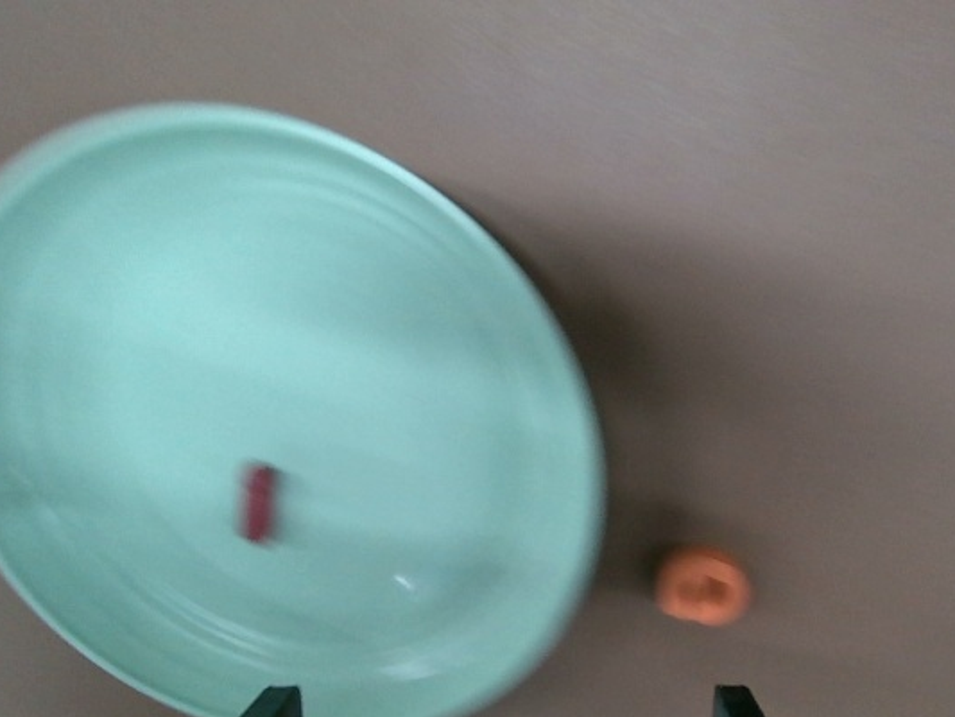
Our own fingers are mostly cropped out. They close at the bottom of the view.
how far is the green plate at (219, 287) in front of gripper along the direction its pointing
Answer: Along the gripper's pointing direction, the green plate at (219, 287) lies ahead of the fingertips by 50 millimetres.
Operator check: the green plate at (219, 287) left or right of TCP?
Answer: Compared with the jaws, the green plate at (219, 287) is off to the left.
